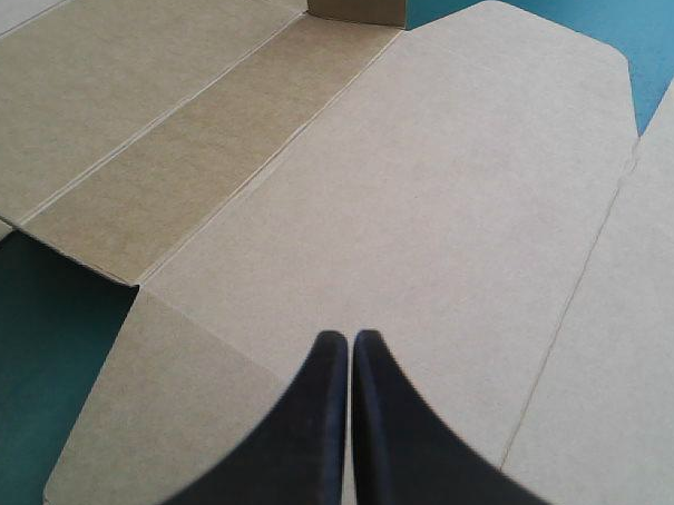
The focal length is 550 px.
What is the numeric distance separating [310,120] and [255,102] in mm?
41

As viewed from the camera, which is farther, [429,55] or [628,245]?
[429,55]

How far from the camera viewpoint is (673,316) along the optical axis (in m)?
0.288

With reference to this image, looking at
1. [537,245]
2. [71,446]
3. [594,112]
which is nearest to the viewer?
[71,446]

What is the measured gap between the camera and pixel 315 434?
0.263 feet

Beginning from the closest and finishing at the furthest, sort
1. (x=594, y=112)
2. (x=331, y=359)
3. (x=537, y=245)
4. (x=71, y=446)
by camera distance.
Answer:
(x=331, y=359)
(x=71, y=446)
(x=537, y=245)
(x=594, y=112)

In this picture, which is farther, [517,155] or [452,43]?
[452,43]

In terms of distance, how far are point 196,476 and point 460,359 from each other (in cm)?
12.9

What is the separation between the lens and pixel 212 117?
366 mm

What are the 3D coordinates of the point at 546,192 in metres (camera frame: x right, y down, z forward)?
(0.128, -0.037, 0.336)

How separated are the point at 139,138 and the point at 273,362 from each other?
7.06 inches

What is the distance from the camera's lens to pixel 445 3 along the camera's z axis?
0.465 m

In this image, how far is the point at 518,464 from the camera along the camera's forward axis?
0.242m

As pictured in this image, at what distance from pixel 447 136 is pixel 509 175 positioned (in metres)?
0.049

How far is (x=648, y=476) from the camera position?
9.48 inches

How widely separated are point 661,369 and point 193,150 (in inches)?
11.25

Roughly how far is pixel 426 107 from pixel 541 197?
0.339ft

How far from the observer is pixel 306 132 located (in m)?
0.360

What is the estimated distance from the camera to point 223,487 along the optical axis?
0.066 metres

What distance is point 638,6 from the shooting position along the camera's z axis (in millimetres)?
471

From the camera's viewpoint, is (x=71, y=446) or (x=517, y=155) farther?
(x=517, y=155)

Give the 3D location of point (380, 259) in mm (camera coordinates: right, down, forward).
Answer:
(24, 4, 302)

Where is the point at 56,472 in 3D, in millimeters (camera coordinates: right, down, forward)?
(-114, 89, 232)
